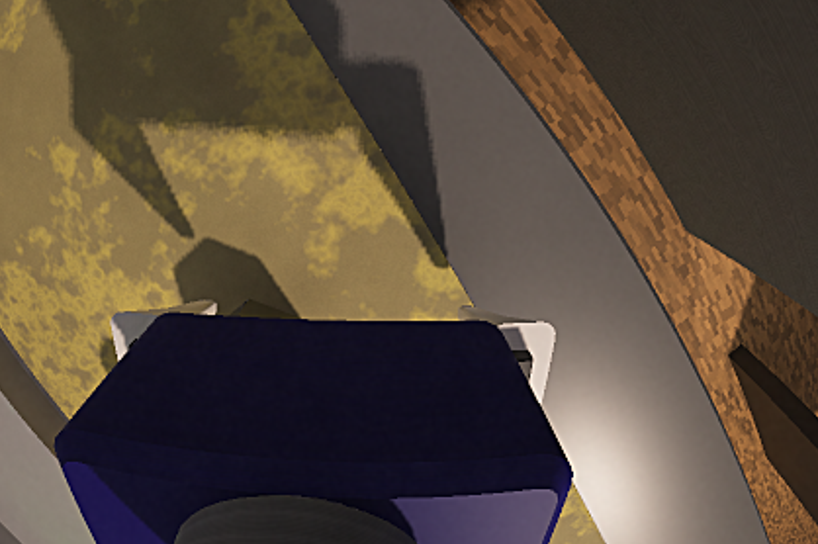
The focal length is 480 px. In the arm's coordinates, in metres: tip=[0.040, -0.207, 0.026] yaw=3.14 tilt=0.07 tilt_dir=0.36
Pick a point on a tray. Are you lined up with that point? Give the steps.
Tray: pixel (12, 476)
Where the gripper would land: (340, 294)
Error right in the picture ≈ -0.239 m
Error up in the picture ≈ -0.172 m
Picture right, in the arm's axes = (cos(yaw), sin(yaw)) = (cos(3.14), sin(3.14)) = (-1.000, 0.002)
Picture up, in the arm's axes = (-sin(yaw), cos(yaw)) = (-0.002, -1.000)
Move = error right × picture right + error up × picture up = -0.239 × (-1.000, 0.002) + (-0.172) × (-0.002, -1.000) = (0.239, 0.172) m
Target = tip + move = (0.040, -0.207) + (0.239, 0.172) = (0.279, -0.035) m
Length of the move = √(0.239² + 0.172²) = 0.294 m
Lined up (within 0.02 m)? 0.294 ≥ 0.02, so no
